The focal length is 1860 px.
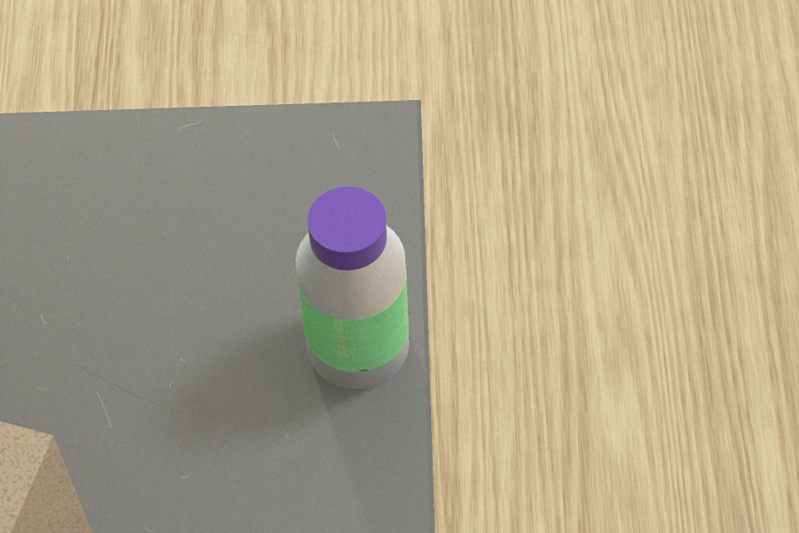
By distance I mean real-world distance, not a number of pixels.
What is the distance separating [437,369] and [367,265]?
3.044 ft

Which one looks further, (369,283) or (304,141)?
(304,141)

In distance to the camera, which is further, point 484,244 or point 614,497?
point 484,244

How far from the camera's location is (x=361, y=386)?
0.78 m

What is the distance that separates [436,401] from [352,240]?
3.032 feet

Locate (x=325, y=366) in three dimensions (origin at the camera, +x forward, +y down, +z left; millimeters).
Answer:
(769, 41, 31)

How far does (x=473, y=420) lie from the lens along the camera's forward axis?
1606mm

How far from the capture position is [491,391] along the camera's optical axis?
5.317 ft

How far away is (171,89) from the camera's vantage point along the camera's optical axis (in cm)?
180.6

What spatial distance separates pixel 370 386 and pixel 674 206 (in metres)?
0.98

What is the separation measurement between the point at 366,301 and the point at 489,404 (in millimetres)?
904

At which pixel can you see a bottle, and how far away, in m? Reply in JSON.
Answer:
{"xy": [353, 290], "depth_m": 0.717}

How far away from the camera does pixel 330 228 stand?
2.315 ft

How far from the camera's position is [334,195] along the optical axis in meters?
0.71

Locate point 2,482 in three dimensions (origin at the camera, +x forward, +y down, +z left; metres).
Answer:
(0.515, 0.060, 0.110)

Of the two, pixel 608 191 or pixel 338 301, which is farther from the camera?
pixel 608 191

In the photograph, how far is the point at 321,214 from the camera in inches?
27.92

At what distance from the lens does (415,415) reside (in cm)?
77.0
